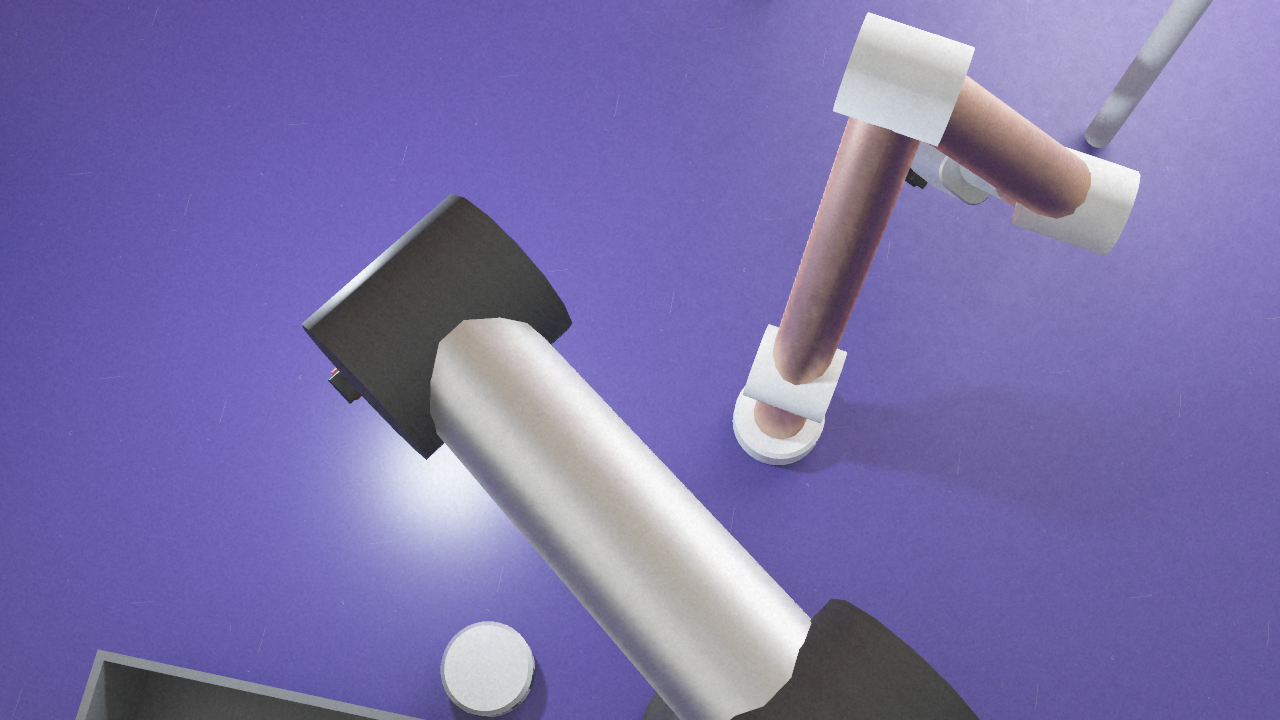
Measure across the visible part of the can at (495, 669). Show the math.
Real size ≈ 8.5 cm
Endpoints: (441, 669), (534, 669)
Size in pixels = 534 - 441 = 93 px
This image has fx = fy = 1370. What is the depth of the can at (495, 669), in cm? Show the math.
Distance = focal length × real size / size in pixels = 1370 × 8.5 / 93 = 125.2 cm
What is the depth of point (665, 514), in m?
0.710
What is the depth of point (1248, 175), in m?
1.434
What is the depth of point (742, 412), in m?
1.323
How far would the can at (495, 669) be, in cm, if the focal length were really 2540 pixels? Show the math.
Distance = focal length × real size / size in pixels = 2540 × 8.5 / 93 = 232.2 cm
